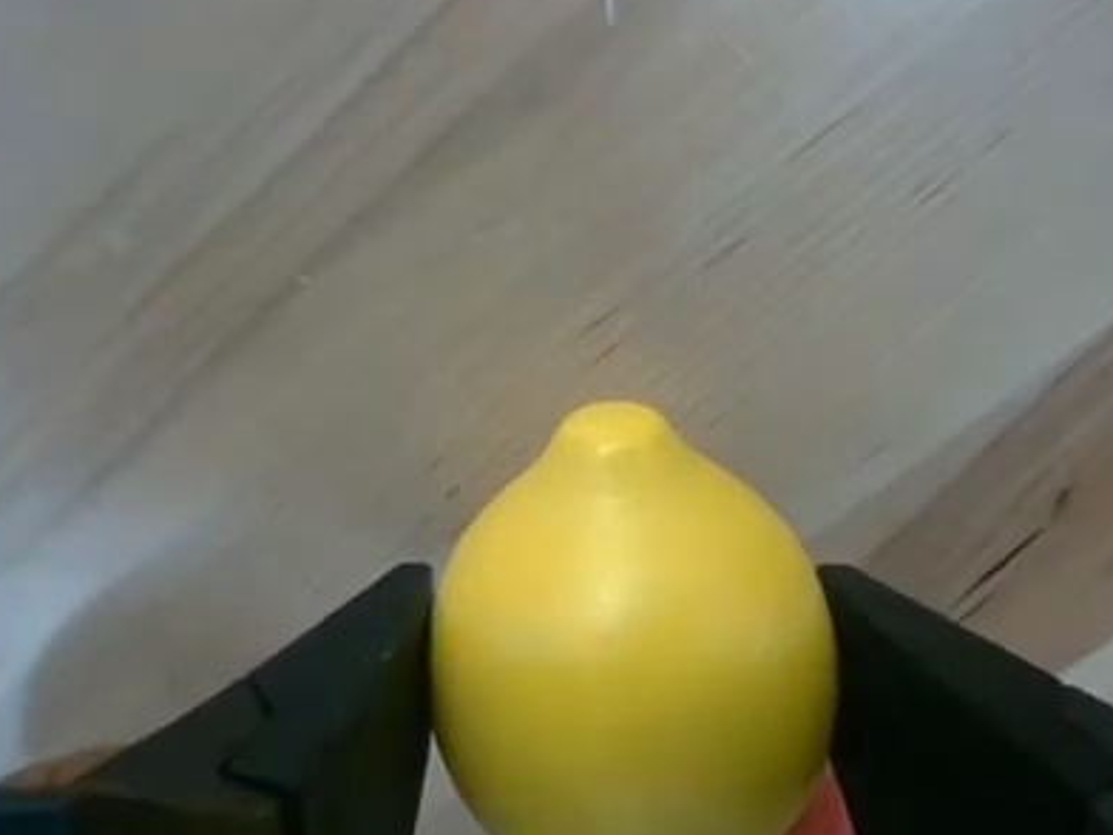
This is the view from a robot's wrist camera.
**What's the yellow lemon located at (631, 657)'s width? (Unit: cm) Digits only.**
4.4

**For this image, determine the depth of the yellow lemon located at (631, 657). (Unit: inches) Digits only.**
3.3

